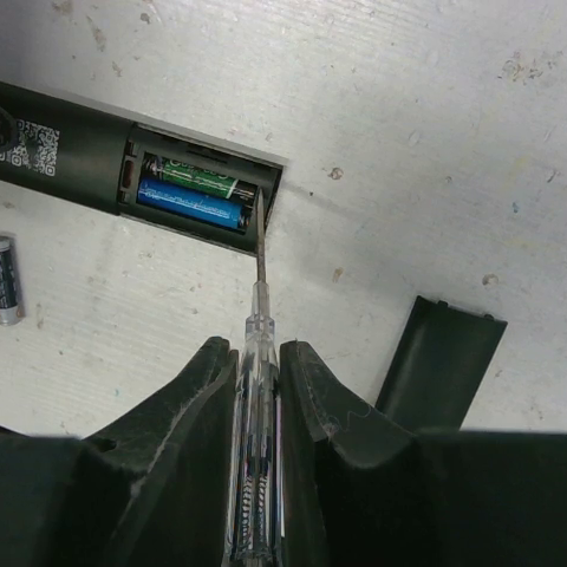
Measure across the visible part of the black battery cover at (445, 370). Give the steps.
Actual size ≈ 3.9 cm
Endpoints: (396, 351), (479, 384)
Size in pixels = √((479 − 396)² + (384 − 351)²) = 89 px
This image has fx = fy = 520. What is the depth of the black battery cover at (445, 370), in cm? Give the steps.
Depth = focal length × actual size / size in pixels = 520 × 3.9 / 89 = 22.8 cm
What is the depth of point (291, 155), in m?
0.206
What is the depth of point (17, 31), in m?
0.203
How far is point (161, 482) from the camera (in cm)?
4.3
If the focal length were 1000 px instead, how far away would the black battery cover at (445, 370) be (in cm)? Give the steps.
Depth = focal length × actual size / size in pixels = 1000 × 3.9 / 89 = 43.8 cm
